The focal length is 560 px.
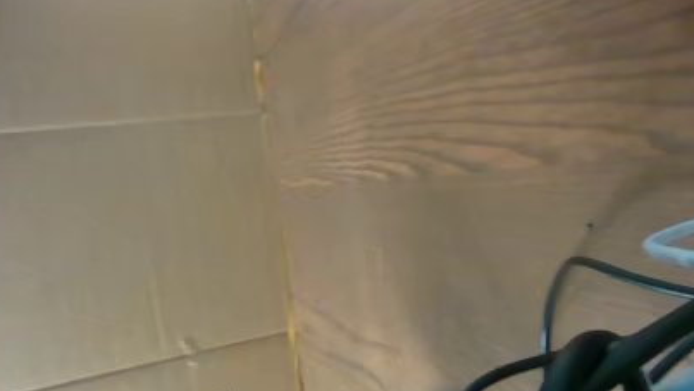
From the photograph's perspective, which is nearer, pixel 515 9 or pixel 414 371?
pixel 515 9

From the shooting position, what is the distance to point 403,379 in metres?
0.572

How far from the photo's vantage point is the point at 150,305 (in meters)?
0.903

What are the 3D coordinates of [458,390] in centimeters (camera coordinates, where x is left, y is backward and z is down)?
(-9.7, -46.8, 16.9)

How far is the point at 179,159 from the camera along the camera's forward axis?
91.9 centimetres

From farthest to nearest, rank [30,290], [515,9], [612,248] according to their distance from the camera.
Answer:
[30,290], [515,9], [612,248]

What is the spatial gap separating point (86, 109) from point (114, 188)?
123mm

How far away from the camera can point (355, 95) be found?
1.977 ft

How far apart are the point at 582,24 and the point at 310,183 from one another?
0.522 meters

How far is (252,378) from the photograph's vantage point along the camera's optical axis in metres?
0.960

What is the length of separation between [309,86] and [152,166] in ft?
1.048

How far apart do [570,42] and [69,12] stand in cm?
79.0

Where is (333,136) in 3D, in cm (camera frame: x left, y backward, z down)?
(1.5, -68.0, -6.9)

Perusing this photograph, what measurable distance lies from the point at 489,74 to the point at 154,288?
70.0 cm

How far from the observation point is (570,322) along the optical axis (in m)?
0.331

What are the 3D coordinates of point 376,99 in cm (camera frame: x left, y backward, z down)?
(-3.0, -55.3, -9.3)

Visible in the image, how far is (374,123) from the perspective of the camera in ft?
1.851

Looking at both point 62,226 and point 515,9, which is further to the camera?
point 62,226

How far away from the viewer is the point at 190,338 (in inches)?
36.39

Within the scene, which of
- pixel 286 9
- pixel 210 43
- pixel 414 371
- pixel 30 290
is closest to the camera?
pixel 414 371

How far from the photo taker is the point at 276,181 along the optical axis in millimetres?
957

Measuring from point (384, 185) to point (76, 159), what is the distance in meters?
0.540

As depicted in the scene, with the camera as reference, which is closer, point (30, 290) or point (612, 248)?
point (612, 248)
